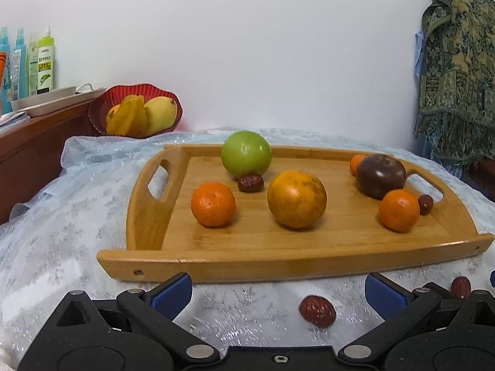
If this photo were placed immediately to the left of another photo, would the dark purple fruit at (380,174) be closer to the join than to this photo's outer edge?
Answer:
Yes.
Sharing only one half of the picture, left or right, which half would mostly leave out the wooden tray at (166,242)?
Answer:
Right.
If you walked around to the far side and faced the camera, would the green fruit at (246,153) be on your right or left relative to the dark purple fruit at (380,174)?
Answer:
Right.
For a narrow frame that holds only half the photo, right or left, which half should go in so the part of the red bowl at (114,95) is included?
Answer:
Left.
